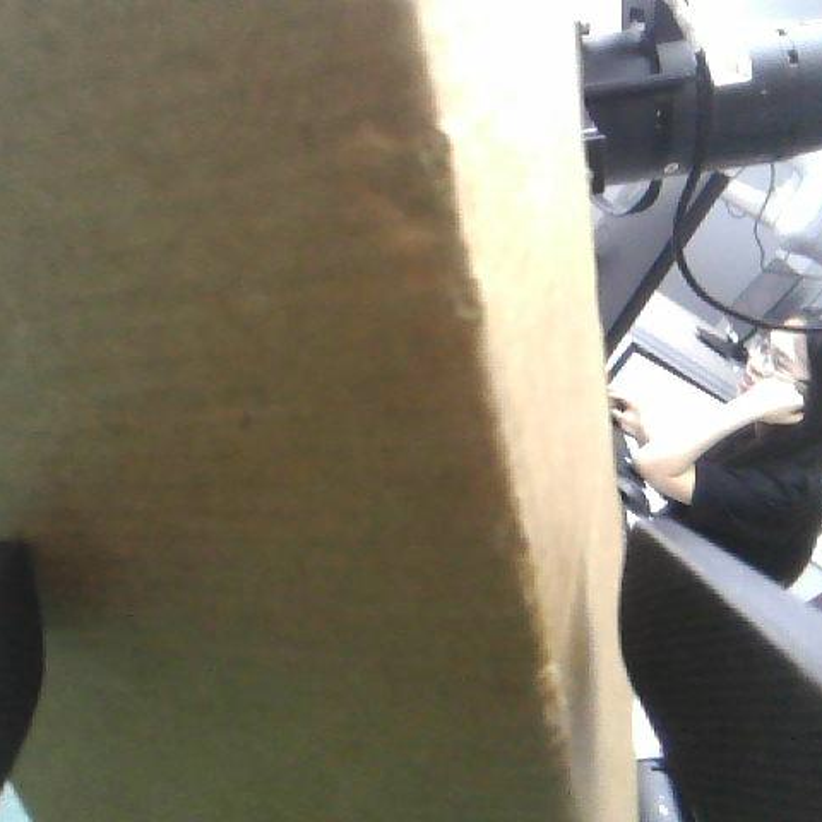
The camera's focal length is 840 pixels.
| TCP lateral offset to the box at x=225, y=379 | left 1.2 centimeters |
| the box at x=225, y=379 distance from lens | 9.5 centimeters |
